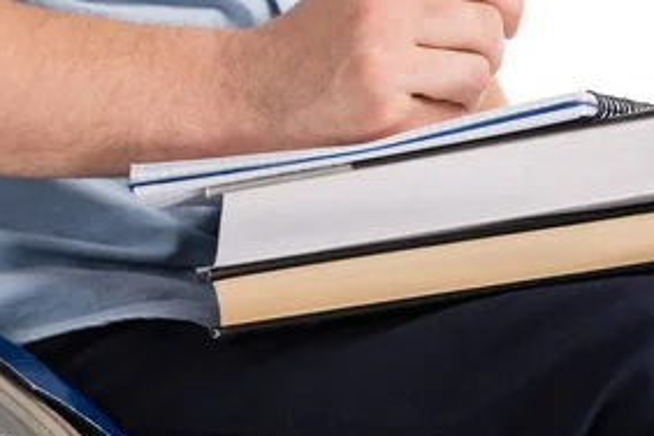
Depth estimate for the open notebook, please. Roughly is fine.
1.3 m
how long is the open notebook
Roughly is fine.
0.2 m
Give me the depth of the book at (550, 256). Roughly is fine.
1.2 m
